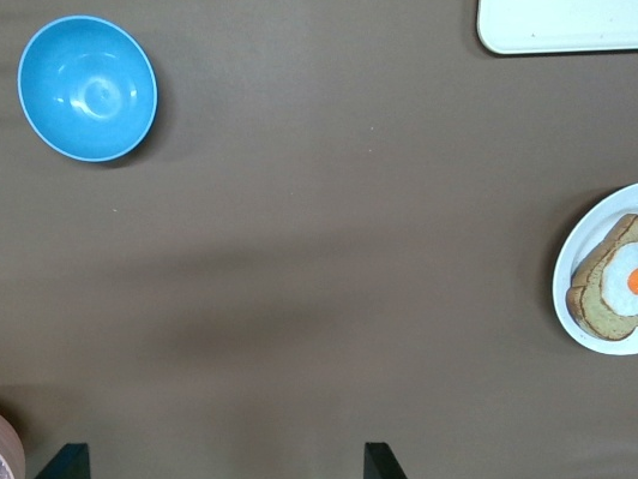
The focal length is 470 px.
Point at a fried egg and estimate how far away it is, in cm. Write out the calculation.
Pixel: (620, 274)
Edges: (619, 247), (619, 315)
Size in pixels = 315 - 247 = 68 px
Actual size: about 8.4 cm
Distance from the camera = focal length * actual size / size in pixels = 470 * 8.4 / 68 = 58.1 cm
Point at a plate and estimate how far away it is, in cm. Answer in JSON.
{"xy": [596, 223], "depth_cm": 55.9}
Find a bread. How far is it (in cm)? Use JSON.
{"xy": [591, 312], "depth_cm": 56.3}
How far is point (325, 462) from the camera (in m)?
0.656
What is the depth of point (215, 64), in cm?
50.4
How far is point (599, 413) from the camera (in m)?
0.657
